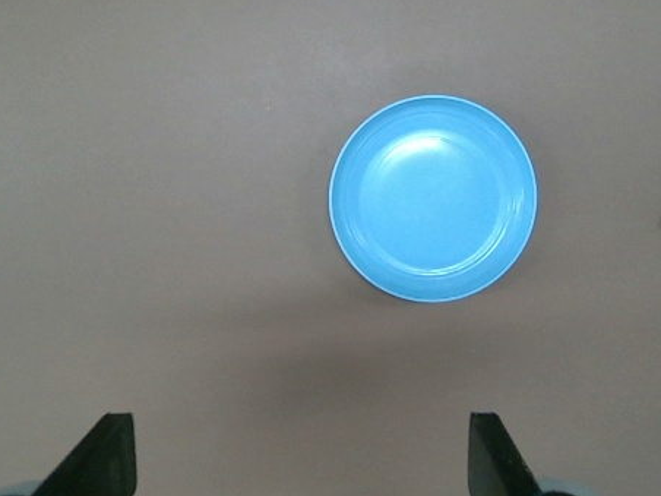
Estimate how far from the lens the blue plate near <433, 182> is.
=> Somewhere near 21.8 in.
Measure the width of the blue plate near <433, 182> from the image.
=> Just about 7.7 in.
